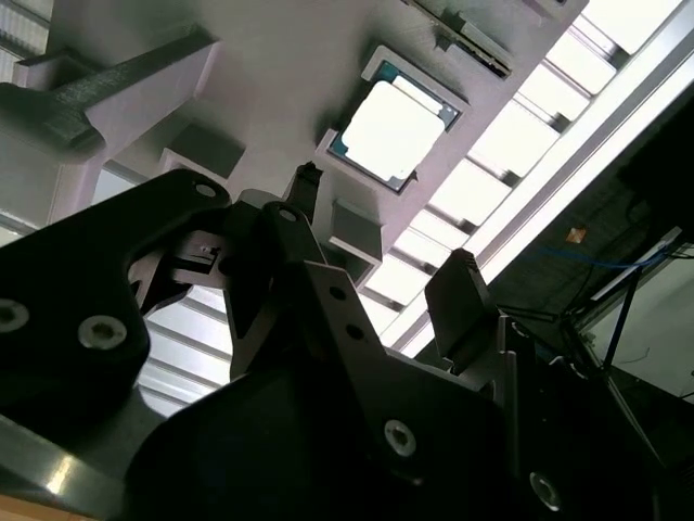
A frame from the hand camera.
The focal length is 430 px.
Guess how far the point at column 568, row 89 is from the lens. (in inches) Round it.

Depth: 9 in.

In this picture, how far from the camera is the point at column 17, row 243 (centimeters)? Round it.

It's about 7 cm away.

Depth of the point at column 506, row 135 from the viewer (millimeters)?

Its depth is about 241 mm.

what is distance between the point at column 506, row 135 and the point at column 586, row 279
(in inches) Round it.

Around 50 in, point to point.

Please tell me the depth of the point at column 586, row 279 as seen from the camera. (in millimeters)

Approximately 1315 mm.

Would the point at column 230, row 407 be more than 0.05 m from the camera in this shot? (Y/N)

Y.

